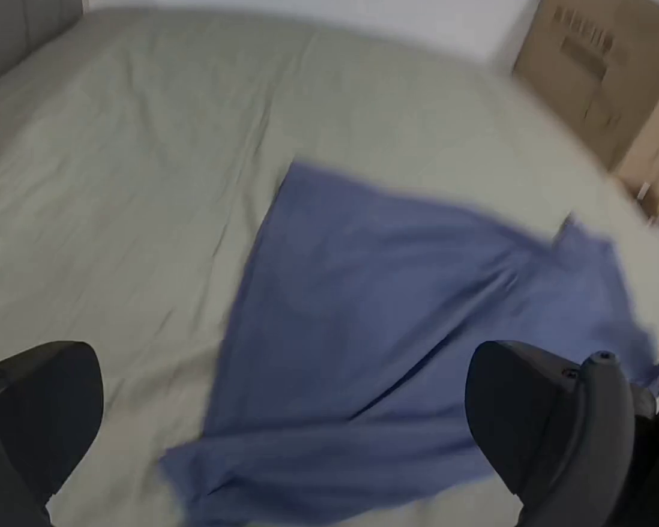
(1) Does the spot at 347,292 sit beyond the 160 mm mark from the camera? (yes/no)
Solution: yes
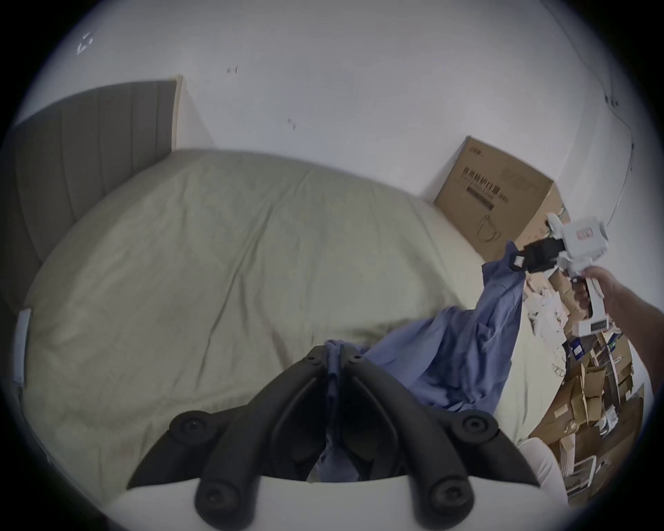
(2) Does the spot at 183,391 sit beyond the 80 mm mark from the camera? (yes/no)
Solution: yes
